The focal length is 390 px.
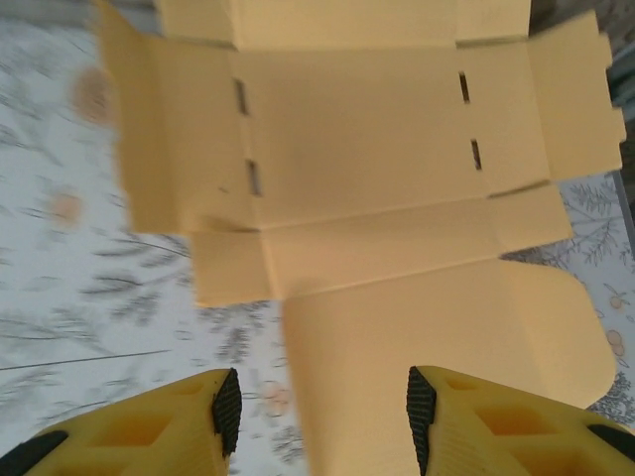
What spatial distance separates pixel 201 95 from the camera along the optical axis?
19.6 centimetres

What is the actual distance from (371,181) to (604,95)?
0.484 ft

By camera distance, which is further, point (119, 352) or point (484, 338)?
point (484, 338)

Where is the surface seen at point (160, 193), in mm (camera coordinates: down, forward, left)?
(-19, 170, 71)

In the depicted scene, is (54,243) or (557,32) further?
(557,32)

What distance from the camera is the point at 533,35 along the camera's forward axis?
252mm

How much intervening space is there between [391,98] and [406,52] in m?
0.034

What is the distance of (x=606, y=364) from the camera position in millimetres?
205

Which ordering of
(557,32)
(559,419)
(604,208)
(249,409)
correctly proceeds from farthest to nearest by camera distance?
1. (604,208)
2. (557,32)
3. (249,409)
4. (559,419)

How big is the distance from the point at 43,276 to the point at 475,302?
0.749 feet

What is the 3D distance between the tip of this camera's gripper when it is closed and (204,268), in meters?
0.107

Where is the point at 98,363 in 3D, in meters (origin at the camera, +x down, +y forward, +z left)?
(0.058, 0.178, 0.103)

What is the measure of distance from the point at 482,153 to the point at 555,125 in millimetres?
47

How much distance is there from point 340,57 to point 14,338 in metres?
0.222

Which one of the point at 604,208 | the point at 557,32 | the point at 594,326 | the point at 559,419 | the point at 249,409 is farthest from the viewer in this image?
the point at 604,208

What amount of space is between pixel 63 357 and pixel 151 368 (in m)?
0.039

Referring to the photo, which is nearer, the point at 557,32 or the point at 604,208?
the point at 557,32

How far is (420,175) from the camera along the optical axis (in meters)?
0.239

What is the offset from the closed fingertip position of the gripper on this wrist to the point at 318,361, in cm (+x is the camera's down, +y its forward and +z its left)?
(2.7, 10.4, 0.2)

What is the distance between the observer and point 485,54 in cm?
25.3

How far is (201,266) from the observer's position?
7.15 inches

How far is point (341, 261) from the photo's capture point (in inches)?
8.50

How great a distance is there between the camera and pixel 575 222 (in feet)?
0.873

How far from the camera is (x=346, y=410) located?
0.190 metres

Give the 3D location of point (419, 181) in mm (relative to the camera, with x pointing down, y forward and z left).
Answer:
(-34, 238, -61)

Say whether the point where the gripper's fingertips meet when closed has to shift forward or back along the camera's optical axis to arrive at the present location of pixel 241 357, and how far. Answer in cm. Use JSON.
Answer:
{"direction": "forward", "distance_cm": 10.0}

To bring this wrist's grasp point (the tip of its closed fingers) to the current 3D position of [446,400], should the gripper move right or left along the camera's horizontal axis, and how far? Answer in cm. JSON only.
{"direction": "right", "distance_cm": 2.2}
